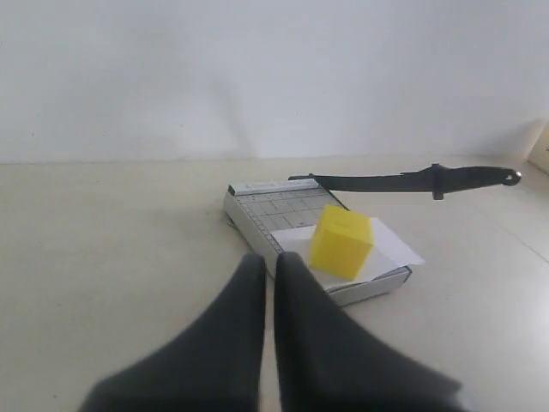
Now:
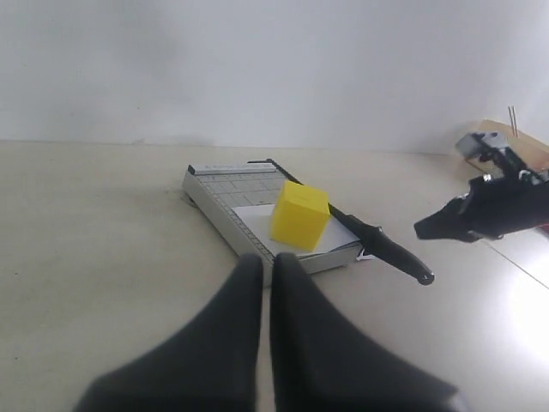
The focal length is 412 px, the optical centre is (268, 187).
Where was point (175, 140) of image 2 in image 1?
[217, 154]
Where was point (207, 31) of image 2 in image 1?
[247, 47]
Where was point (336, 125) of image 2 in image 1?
[384, 131]
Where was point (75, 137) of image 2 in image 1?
[122, 157]
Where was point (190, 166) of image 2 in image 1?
[230, 187]
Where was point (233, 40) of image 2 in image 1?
[274, 54]
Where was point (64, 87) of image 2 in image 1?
[110, 111]
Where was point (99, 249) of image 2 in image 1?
[140, 277]
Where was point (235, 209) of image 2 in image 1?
[274, 233]
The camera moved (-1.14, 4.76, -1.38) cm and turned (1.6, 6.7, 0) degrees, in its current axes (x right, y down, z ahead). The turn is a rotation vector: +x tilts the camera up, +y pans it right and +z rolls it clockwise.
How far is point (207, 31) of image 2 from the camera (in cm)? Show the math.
Match in image 1: (247, 47)
Lens distortion: small
With the camera's turn undone = (247, 47) rotated by (-1.6, -6.7, 0) degrees = (199, 58)
Parallax in y = 58 − 31 = 27 px
Pixels from centre = 58 − 187 = -129 px
Depth = (focal length × move down − pixels from centre × move ahead) ÷ parallax = (412 × 4.76 − (-129) × (-1.38)) ÷ 27 = (1961.12 − 178.02) ÷ 27 = 1783.1 ÷ 27 = 66.0 cm
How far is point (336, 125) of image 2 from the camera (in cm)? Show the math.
Match in image 1: (384, 131)
Lens distortion: small
With the camera's turn undone = (384, 131) rotated by (-1.6, -6.7, 0) degrees = (333, 144)
Parallax in y = 144 − 125 = 19 px
Pixels from centre = 144 − 187 = -43 px
Depth = (focal length × move down − pixels from centre × move ahead) ÷ parallax = (412 × 4.76 − (-43) × (-1.38)) ÷ 19 = (1961.12 − 59.34) ÷ 19 = 1901.78 ÷ 19 = 100.1 cm
